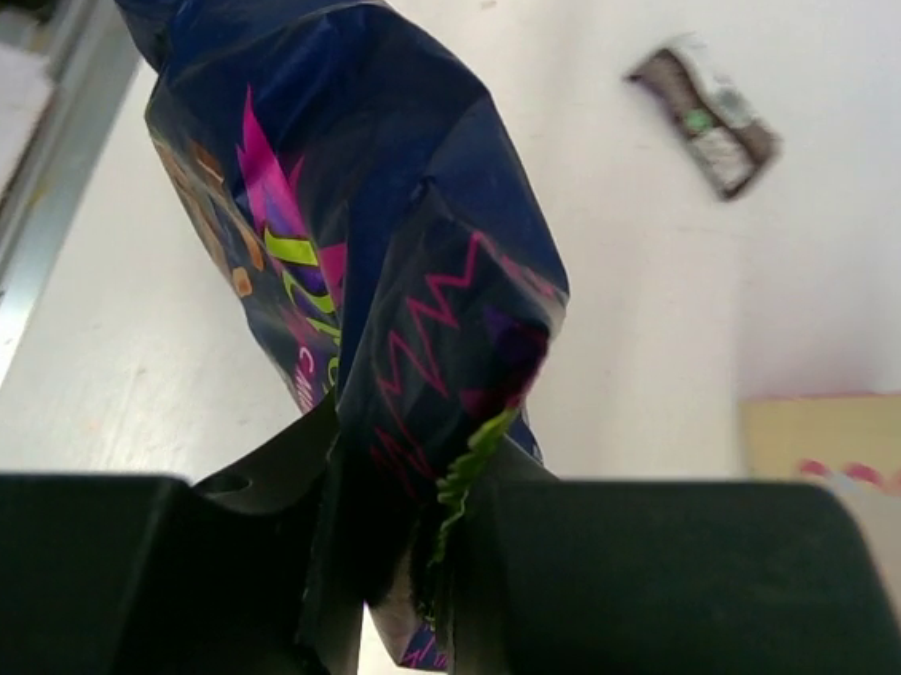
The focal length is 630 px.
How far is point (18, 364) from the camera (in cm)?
35.3
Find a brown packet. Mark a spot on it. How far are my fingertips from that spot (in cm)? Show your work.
Where the fingertips would meet: pixel (406, 371), depth: about 14.9 cm
Brown packet: pixel (731, 144), depth: about 44.2 cm
Forward = object depth - fingertip depth = 44.2 - 14.9 = 29.3 cm
Right of the fingertips: about 21.9 cm
Down from the fingertips: about -12.8 cm
Straight-line distance = sqrt(forward^2 + right^2 + down^2) = sqrt(29.3^2 + 21.9^2 + (-12.8)^2) = 38.8 cm
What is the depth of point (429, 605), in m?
0.093
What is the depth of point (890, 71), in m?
0.500
